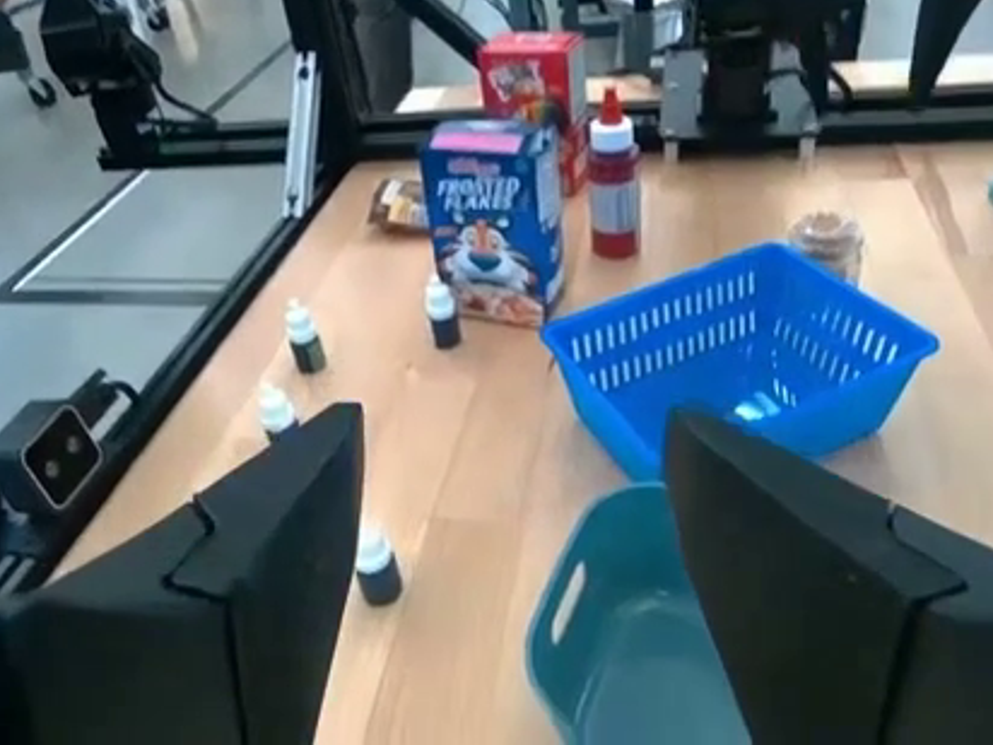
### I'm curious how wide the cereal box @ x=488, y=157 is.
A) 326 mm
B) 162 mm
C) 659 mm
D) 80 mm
D

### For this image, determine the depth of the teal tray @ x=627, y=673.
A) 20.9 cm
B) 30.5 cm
B

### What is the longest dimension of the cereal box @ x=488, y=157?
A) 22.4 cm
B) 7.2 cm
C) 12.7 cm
C

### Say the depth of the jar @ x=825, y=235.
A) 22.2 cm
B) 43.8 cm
B

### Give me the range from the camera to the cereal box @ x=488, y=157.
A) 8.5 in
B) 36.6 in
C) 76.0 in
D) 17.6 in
D

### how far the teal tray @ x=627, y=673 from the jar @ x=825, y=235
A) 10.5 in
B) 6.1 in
A

